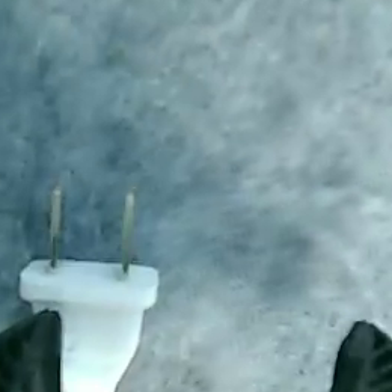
How far back from the lens is the surface at (371, 275)? (in centimeters) Roughly is fine. Say it as you would aloud.
fourteen centimetres
Checking: how far is the plug near (89, 303) from my camera right now? (in centimeters) Roughly is fine. Say it as you would aloud.
twelve centimetres
How far into the scene is the surface at (253, 106), counting from the camera? (in centimeters) Roughly is fine. Say it as you would aloud.
thirteen centimetres
How far away from the viewer does the surface at (363, 235) sit? (in centimeters) Roughly is fine. Say it as you would aloud.
fourteen centimetres
What's the range from the camera to the surface at (107, 95)? (in centimeters) Roughly is fine. Say it as you would aloud.
thirteen centimetres
From this vantage point, how far off is the surface at (127, 205)? (in centimeters) Roughly is fine. Say it as you would aloud.
thirteen centimetres
How far are the plug near (89, 303) and the surface at (371, 275) from each other? (in centimeters) Roughly is fine. Say it as you would aloud.
six centimetres
So how far away from us is the surface at (29, 191) in this picture? (in centimeters) Roughly is fine. Say it as you would aloud.
twelve centimetres
